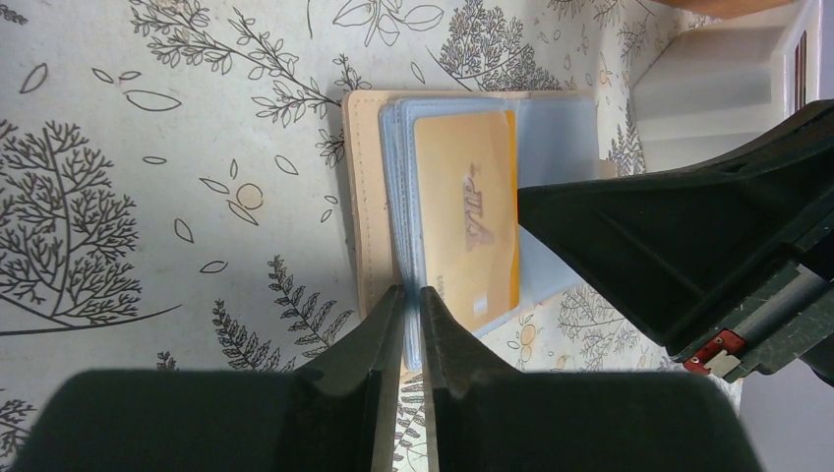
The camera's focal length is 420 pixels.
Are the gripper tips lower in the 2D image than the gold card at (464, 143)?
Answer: yes
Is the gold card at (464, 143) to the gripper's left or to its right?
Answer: right
